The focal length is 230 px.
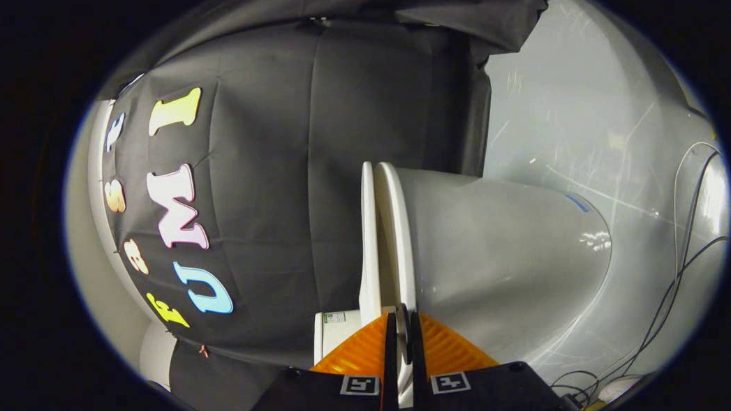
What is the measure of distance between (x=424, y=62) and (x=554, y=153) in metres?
0.50

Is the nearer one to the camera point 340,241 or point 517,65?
point 517,65

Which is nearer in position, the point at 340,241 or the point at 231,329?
the point at 340,241

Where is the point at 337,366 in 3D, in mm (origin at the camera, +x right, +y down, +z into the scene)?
(-16, 80, 76)

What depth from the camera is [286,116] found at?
0.60m

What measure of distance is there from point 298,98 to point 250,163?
10.37 inches

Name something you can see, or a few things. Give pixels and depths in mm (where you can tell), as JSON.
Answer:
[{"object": "small white box", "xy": [332, 333], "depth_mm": 431}, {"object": "toilet seat", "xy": [395, 238]}, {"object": "toilet bowl", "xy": [507, 259]}]

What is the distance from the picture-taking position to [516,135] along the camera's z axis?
0.49 metres

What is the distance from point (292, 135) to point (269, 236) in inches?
15.10

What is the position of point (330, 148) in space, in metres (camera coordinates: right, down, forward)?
(-0.106, -0.192, 0.649)

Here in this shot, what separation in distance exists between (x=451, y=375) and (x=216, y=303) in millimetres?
1150

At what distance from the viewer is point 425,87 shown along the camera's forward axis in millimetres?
602

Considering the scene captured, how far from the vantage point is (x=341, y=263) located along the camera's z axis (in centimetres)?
77.8

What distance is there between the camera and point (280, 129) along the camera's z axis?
618 millimetres

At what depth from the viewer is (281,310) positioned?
83.5cm

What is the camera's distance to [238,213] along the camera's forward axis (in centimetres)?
69.3

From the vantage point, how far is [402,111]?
625 mm

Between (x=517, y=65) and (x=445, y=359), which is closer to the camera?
(x=445, y=359)
